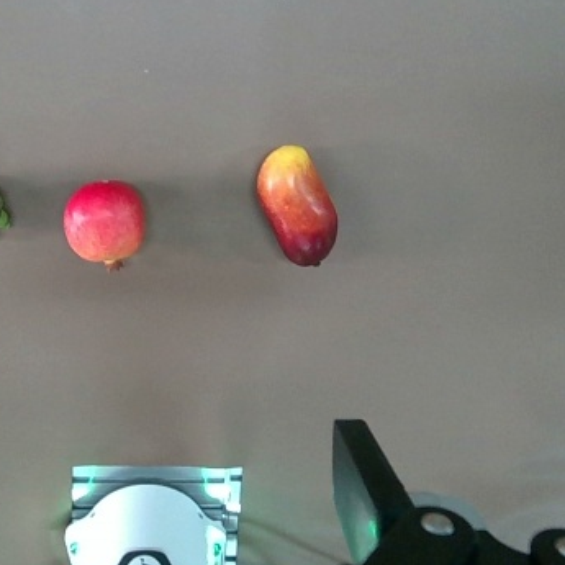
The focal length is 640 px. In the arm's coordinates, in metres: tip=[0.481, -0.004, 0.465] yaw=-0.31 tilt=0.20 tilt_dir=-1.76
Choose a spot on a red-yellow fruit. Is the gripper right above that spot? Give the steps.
Red-yellow fruit: at (295, 202)
Going straight down, the gripper lands at: (166, 122)
Error right in the image ≈ 0.119 m
Error up in the image ≈ -0.071 m
Image right, in the arm's axes = (cos(yaw), sin(yaw)) = (cos(-0.31), sin(-0.31)) = (0.952, -0.305)
Image up, in the arm's axes = (-sin(yaw), cos(yaw)) = (0.305, 0.952)
Move = error right · image right + error up · image up = 0.119 · (0.952, -0.305) + (-0.071) · (0.305, 0.952) = (0.092, -0.104) m
New position = tip + move = (0.481, -0.004) + (0.092, -0.104) = (0.573, -0.108) m
Distance to move = √(0.092² + (-0.104)²) = 0.139 m
Lined up (within 0.02 m)? 0.139 ≥ 0.02, so no
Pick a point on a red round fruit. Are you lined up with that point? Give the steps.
Red round fruit: at (103, 210)
Going straight down, the gripper lands at: (166, 122)
Error right in the image ≈ -0.058 m
Error up in the image ≈ -0.069 m
Image right, in the arm's axes = (cos(yaw), sin(yaw)) = (cos(-0.31), sin(-0.31)) = (0.952, -0.305)
Image up, in the arm's axes = (-sin(yaw), cos(yaw)) = (0.305, 0.952)
Move = error right · image right + error up · image up = -0.058 · (0.952, -0.305) + (-0.069) · (0.305, 0.952) = (-0.076, -0.048) m
New position = tip + move = (0.481, -0.004) + (-0.076, -0.048) = (0.405, -0.052) m
Distance to move = √((-0.076)² + (-0.048)²) = 0.090 m
Lined up (within 0.02 m)? 0.090 ≥ 0.02, so no
